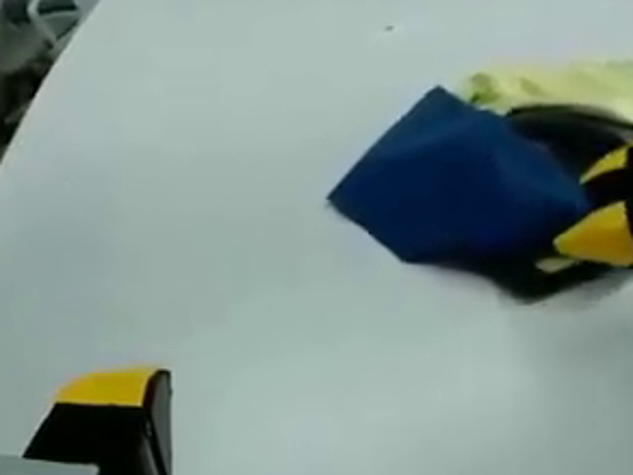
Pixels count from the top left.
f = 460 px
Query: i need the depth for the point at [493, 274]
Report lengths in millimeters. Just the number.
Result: 271
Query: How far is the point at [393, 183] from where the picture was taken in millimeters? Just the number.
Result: 302
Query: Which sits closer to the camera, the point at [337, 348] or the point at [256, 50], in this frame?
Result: point at [337, 348]
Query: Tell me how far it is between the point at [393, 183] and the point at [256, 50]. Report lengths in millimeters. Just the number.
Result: 296
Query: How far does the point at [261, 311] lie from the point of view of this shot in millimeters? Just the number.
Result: 279
